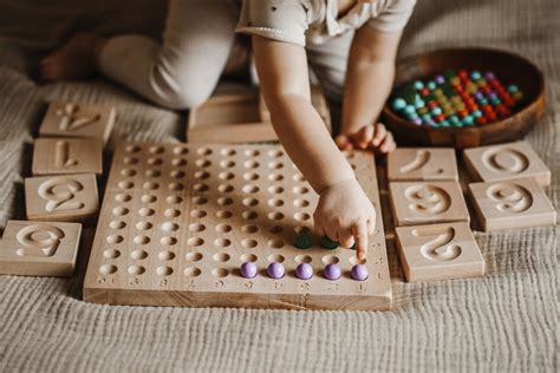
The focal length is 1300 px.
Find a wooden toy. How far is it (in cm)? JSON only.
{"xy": [223, 233], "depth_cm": 125.4}
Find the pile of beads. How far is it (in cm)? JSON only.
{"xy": [456, 99], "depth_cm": 144.1}
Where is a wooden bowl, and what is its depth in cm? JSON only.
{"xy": [476, 132], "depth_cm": 136.0}
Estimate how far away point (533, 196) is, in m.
1.29
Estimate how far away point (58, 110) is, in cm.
143.3
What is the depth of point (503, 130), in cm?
136.2
